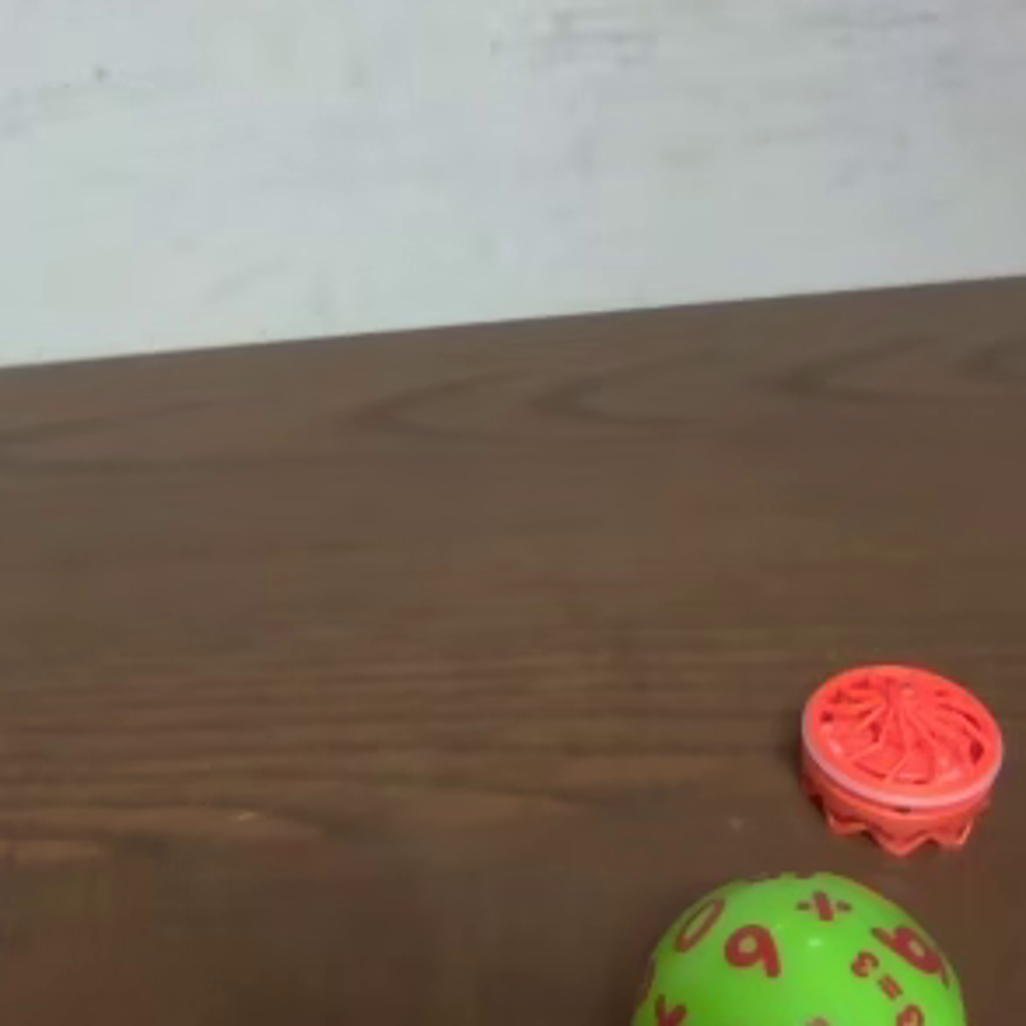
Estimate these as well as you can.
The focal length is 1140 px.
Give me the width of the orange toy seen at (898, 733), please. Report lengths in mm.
approximately 50 mm
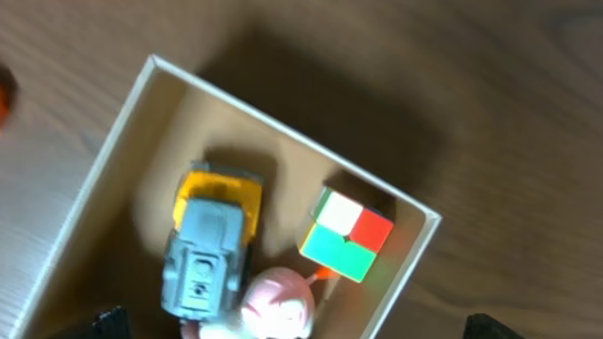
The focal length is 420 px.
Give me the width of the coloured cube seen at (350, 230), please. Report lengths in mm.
approximately 51 mm
